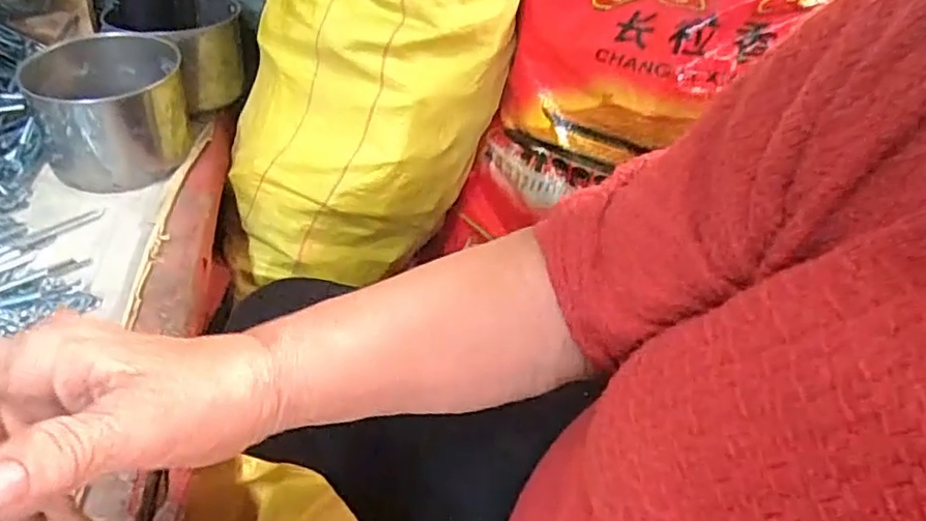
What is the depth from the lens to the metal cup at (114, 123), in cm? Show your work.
Edge pixels: (20, 91), (184, 91)
Real size parallel to the image plane ≈ 15.0 cm
Size in pixels = 184 - 20 = 164 px
Focal length ≈ 660 px
Distance from the camera = focal length * real size / size in pixels = 660 * 15.0 / 164 = 60.4 cm
